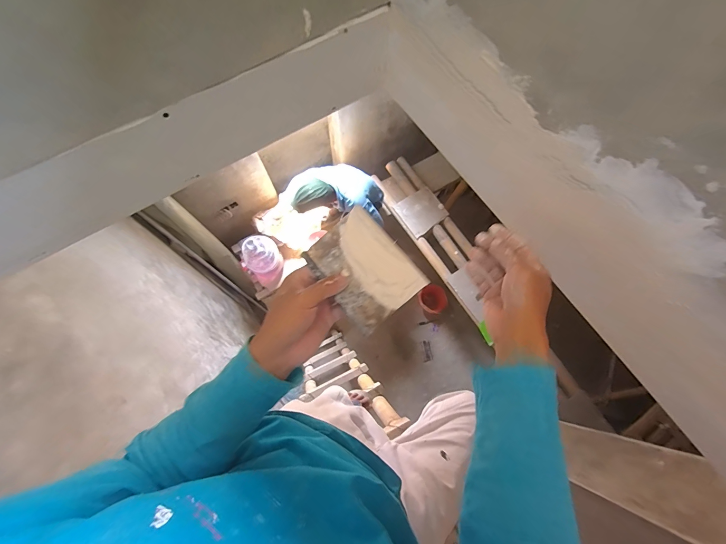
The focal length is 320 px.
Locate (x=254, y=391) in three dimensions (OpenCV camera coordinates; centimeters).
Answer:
(-11.7, 12.9, 34.8)

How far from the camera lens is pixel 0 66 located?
316mm

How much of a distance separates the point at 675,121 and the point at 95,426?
114.9 cm

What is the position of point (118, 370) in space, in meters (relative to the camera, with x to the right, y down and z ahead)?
(-0.752, 0.303, 1.001)

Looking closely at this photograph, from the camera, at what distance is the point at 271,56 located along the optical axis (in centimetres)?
46.2

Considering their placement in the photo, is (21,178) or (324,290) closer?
(324,290)

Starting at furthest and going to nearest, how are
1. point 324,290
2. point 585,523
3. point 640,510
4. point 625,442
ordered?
point 585,523 > point 625,442 > point 640,510 > point 324,290

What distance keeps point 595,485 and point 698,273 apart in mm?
949

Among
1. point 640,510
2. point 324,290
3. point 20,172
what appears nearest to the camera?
point 324,290

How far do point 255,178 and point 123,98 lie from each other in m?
2.197

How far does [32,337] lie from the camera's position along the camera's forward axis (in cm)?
76.8

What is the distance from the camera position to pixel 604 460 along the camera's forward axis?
97.0 cm

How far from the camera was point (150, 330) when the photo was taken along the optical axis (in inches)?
51.52

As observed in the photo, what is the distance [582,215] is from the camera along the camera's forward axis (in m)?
0.504

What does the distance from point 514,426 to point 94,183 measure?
0.631 metres

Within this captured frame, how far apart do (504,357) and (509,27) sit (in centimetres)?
36.2

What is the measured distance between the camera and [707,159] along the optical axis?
0.875 feet

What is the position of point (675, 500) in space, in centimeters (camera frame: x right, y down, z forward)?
(70.2, 51.4, 73.0)

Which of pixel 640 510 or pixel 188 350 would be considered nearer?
pixel 640 510

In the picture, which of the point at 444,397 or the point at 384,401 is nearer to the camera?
the point at 444,397

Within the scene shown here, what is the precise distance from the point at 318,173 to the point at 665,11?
207.0 cm

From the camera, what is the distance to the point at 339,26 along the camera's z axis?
473 mm

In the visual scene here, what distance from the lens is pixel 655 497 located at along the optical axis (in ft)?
2.538
